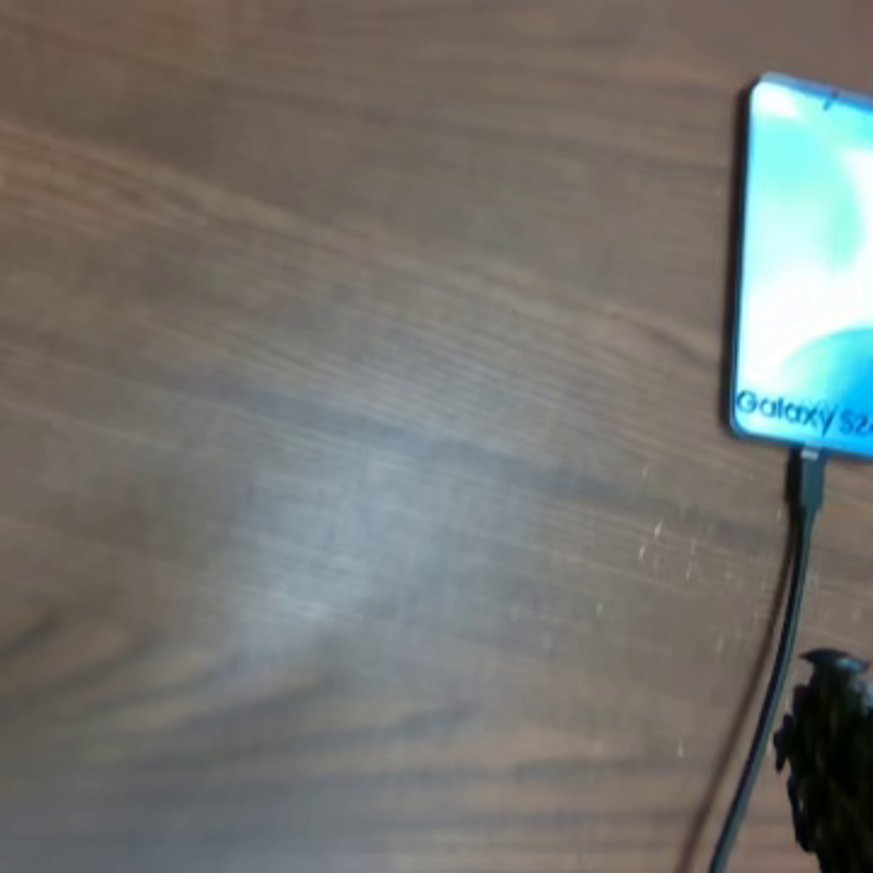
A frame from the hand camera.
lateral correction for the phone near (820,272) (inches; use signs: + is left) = -7.4
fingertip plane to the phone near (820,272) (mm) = 248
